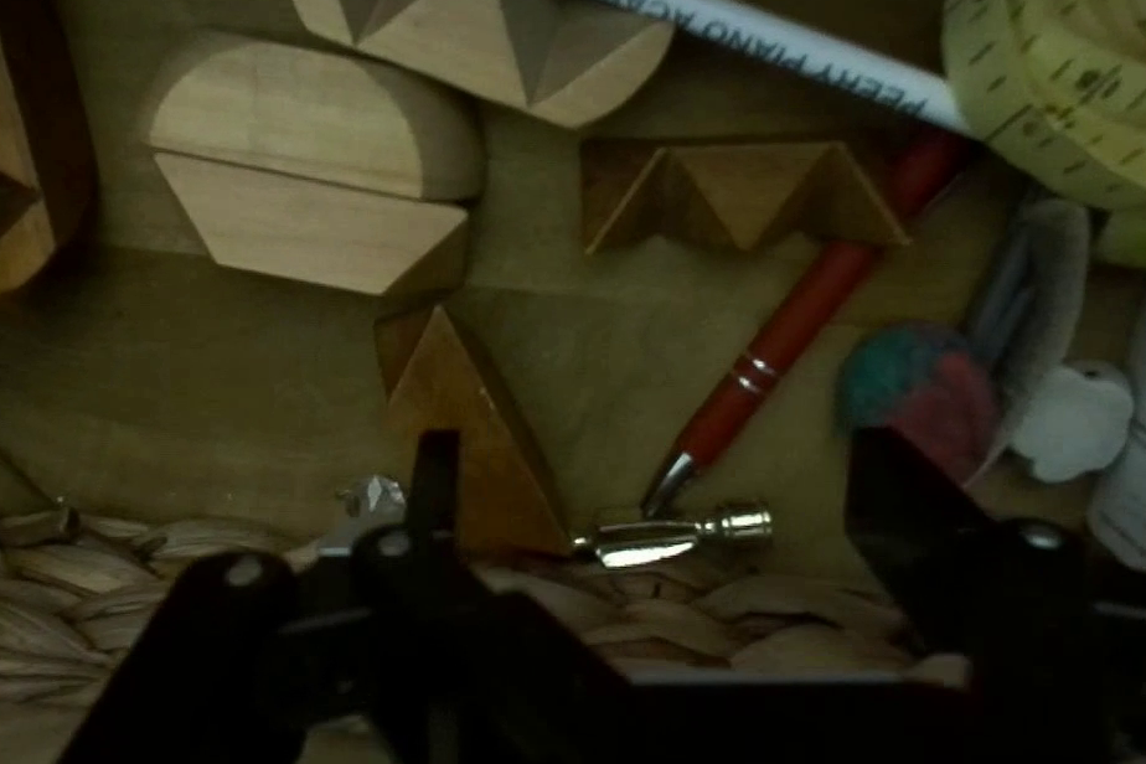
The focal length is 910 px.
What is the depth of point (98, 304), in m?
0.215
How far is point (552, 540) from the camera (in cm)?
20.6
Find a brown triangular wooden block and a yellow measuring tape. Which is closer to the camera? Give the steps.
Brown triangular wooden block: at (481, 435), depth: about 19.7 cm
Yellow measuring tape: at (1083, 88), depth: about 13.9 cm
Comparison: 13.9 < 19.7
Answer: yellow measuring tape
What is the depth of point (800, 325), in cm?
19.6
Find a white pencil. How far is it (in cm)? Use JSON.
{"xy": [685, 14], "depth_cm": 16.7}
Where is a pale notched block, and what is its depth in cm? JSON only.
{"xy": [488, 26], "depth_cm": 16.8}
